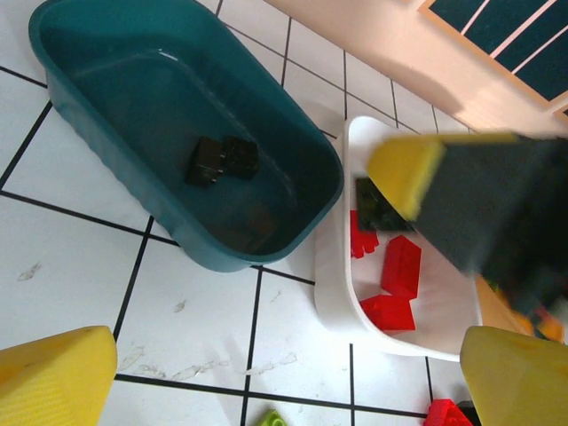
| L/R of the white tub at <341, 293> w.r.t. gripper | right |
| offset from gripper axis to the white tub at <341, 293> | right: 44 mm; down: 105 mm |
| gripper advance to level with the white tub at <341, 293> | 151 mm |
